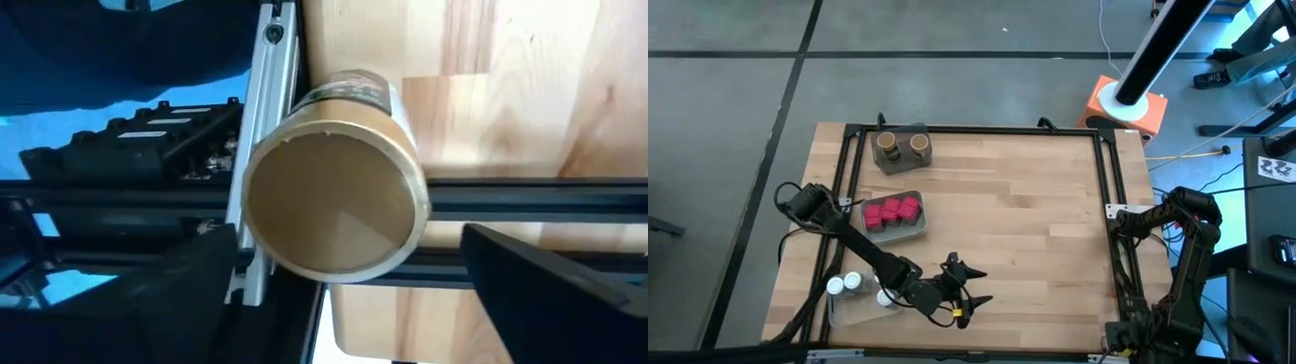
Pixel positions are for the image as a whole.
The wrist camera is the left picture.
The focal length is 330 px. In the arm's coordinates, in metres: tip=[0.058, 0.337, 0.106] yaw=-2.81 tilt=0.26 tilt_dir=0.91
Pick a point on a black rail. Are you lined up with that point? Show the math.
Black rail: pixel (526, 197)
Going straight down, the gripper lands at: (356, 239)
Offset right in the image ≈ 0.086 m
Offset up in the image ≈ -0.029 m (measured parallel to the ground, though from here the point appears above the landing spot)
Image right, in the arm's axes = (cos(yaw), sin(yaw)) = (cos(-2.81), sin(-2.81)) = (-0.946, -0.326)
Image up, in the arm's axes = (-sin(yaw), cos(yaw)) = (0.326, -0.946)
Move = offset right × image right + offset up × image up = 0.086 × (-0.946, -0.326) + (-0.029) × (0.326, -0.946) = (-0.091, -0.001) m
Goal = tip + move = (0.058, 0.337) + (-0.091, -0.001) = (-0.033, 0.336) m
Length of the move = √((-0.091)² + (-0.001)²) = 0.091 m
Lined up (within 0.02 m)? 0.091 ≥ 0.02, so no
